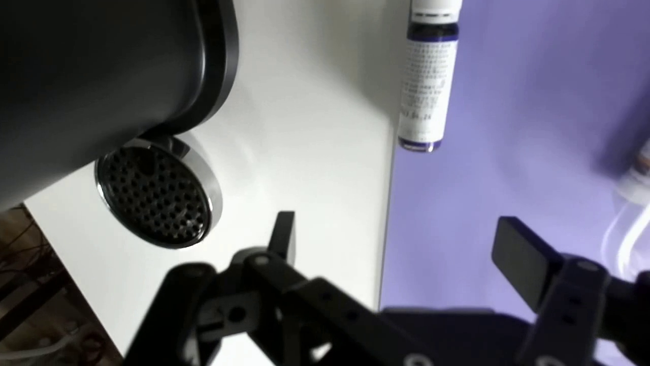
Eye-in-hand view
So how far away from us is the point at column 329, row 160 in this picture?
A) 243 mm
B) 483 mm
-> A) 243 mm
So how far away from us is the round metal filter near column 157, row 195 in this picture?
A) 1085 mm
B) 416 mm
C) 672 mm
D) 258 mm
-> D) 258 mm
So how far away from us is the purple mat near column 447, row 229 in this picture?
A) 779 mm
B) 360 mm
C) 530 mm
D) 245 mm
-> D) 245 mm
So how far away from us is the white-labelled bottle near column 429, row 87 in this picture?
A) 179 mm
B) 369 mm
-> A) 179 mm
So how far away from us is the point at column 278, row 132 in this picture?
A) 348 mm
B) 243 mm
-> B) 243 mm
So how far away from us is the point at column 437, row 85 in this picture?
A) 692 mm
B) 351 mm
C) 178 mm
-> C) 178 mm
Find which of the point at column 572, row 336 and the point at column 37, row 75 lies farther from the camera.
A) the point at column 37, row 75
B) the point at column 572, row 336
-> A) the point at column 37, row 75
